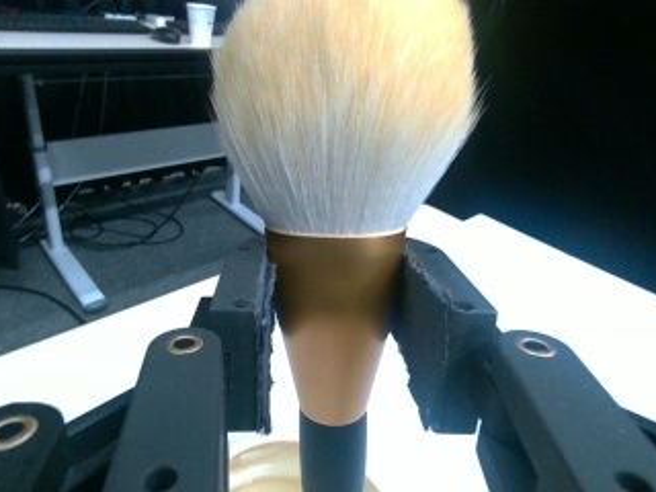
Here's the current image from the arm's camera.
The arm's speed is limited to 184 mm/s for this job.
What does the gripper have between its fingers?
A makeup brush
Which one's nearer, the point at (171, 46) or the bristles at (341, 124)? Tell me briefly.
Looks like the bristles at (341, 124).
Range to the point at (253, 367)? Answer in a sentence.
The camera is 3.0in from the point at (253, 367).
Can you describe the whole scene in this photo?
A black two-fingered gripper is holding a makeup brush upright, with its fluffy bristles at the top, above a bright white surface. Behind it on the left is a desk with metal legs, with a paper cup and a mouse on top. Cables lie on the grey carpet under the desk, and the background on the right is dark.
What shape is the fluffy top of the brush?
Rounded, like a dome
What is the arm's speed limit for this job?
184 mm/s
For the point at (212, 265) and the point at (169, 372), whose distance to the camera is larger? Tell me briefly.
The point at (212, 265).
